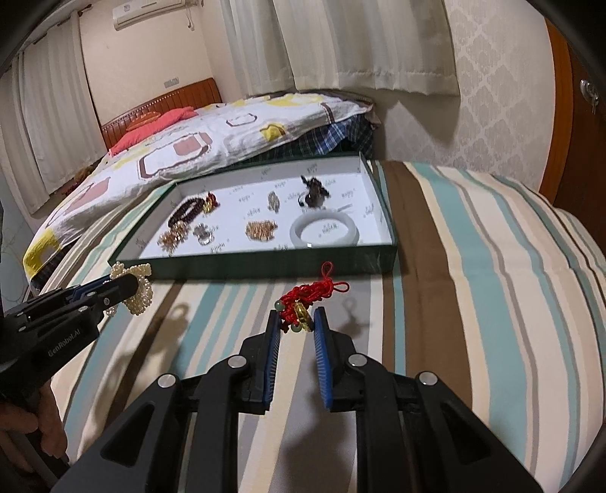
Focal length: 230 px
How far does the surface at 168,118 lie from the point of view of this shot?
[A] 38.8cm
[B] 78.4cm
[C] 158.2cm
[C]
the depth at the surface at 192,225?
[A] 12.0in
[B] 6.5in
[A]
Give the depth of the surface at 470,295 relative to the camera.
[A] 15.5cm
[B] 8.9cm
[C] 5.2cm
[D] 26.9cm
[A]
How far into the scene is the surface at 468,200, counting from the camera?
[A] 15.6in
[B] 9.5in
[B]
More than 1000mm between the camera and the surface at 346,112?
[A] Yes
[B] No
[B]
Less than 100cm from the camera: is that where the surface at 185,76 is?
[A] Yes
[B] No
[B]
